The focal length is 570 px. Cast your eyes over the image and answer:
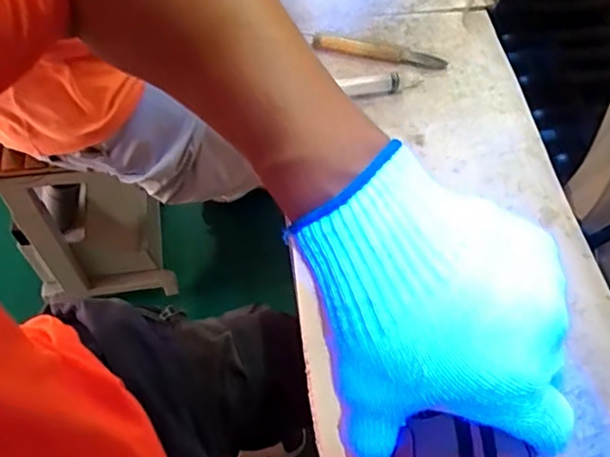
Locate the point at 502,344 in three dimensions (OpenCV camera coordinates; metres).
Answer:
(0.076, 0.045, 0.218)

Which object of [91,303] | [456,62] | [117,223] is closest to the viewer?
[91,303]

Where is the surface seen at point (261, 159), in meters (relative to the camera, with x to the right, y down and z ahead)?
(-0.019, -0.031, 0.251)

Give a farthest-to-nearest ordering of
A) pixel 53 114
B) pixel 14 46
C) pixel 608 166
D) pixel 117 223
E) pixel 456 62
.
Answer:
1. pixel 117 223
2. pixel 53 114
3. pixel 456 62
4. pixel 608 166
5. pixel 14 46

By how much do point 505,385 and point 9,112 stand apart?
2.607ft

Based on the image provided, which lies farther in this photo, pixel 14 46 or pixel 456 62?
pixel 456 62

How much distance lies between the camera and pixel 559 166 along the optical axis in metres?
0.694

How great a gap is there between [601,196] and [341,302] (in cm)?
44.4

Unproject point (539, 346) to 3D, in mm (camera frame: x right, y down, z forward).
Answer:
(90, 45, 217)

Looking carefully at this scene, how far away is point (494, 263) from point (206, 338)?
0.456 meters

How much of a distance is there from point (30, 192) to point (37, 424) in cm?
68.5

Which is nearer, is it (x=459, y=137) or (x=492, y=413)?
(x=492, y=413)

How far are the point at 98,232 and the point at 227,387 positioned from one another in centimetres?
72.1

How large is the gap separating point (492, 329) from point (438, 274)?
29 mm

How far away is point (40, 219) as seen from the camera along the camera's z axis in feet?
3.367

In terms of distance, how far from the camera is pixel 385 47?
70.4 cm

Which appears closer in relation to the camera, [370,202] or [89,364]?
[370,202]

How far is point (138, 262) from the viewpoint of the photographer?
125.9cm

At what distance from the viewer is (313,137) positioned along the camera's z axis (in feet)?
0.801

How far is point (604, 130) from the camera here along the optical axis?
55.2 cm

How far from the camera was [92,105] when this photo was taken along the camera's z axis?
81.1 centimetres

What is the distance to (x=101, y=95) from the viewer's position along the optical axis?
0.810m

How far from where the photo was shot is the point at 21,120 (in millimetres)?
806
